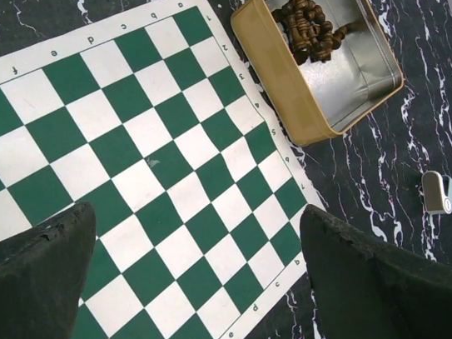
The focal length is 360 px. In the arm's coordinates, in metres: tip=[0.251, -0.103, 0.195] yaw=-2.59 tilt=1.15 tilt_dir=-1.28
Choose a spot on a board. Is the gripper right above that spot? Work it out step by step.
Board: pixel (116, 118)
Going straight down, the gripper lands at: (91, 226)
Gap right in the image ≈ 0.017 m
Gap up in the image ≈ 0.098 m
Image right, in the arm's axes = (cos(yaw), sin(yaw)) = (cos(-2.59), sin(-2.59)) = (-0.852, -0.524)
Image up, in the arm's axes = (-sin(yaw), cos(yaw)) = (0.524, -0.852)
Move = gap right · image right + gap up · image up = 0.017 · (-0.852, -0.524) + 0.098 · (0.524, -0.852) = (0.037, -0.092) m
Target = tip + move = (0.251, -0.103) + (0.037, -0.092) = (0.288, -0.195) m
Length of the move = √(0.037² + (-0.092)²) = 0.099 m
Lined up (within 0.02 m)? 0.099 ≥ 0.02, so no
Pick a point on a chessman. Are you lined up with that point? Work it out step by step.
Chessman: pixel (313, 41)
Going straight down, the gripper lands at: (91, 226)
Gap right in the image ≈ 0.260 m
Gap up in the image ≈ 0.239 m
Image right, in the arm's axes = (cos(yaw), sin(yaw)) = (cos(-2.59), sin(-2.59)) = (-0.852, -0.524)
Image up, in the arm's axes = (-sin(yaw), cos(yaw)) = (0.524, -0.852)
Move = gap right · image right + gap up · image up = 0.260 · (-0.852, -0.524) + 0.239 · (0.524, -0.852) = (-0.096, -0.340) m
Target = tip + move = (0.251, -0.103) + (-0.096, -0.340) = (0.155, -0.443) m
Length of the move = √((-0.096)² + (-0.340)²) = 0.353 m
Lined up (within 0.02 m)? 0.353 ≥ 0.02, so no
